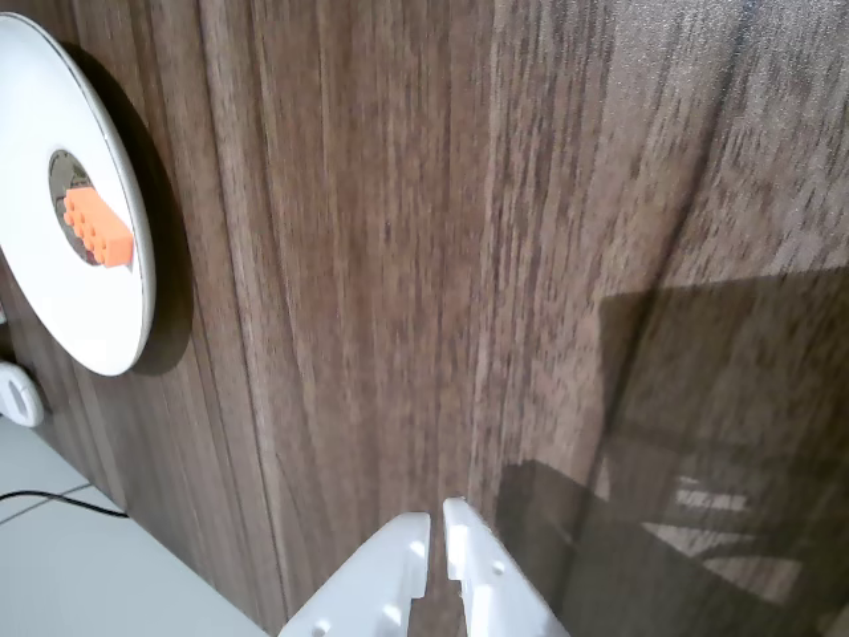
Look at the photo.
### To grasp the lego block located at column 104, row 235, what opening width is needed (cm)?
Looks like 1.9 cm.

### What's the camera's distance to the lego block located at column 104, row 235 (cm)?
Close to 20.3 cm.

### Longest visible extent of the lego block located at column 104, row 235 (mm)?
It comes to about 42 mm.

